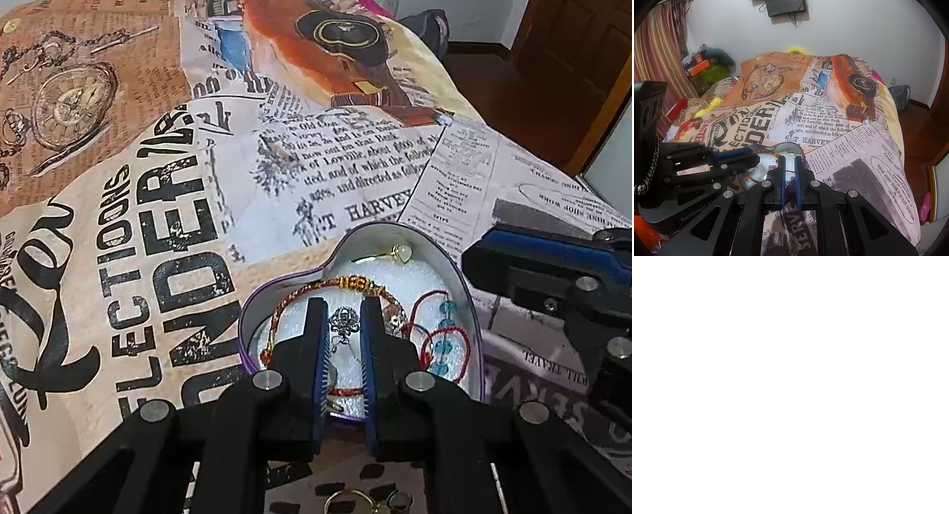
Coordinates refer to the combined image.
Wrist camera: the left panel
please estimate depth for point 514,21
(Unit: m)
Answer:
1.543
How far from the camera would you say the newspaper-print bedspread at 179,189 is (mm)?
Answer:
202
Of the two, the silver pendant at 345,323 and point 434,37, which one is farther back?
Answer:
point 434,37
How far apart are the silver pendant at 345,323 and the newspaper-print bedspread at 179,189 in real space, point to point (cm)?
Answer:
12.2
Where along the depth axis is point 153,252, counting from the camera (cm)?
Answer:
18.5
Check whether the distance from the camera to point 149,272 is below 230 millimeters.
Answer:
yes
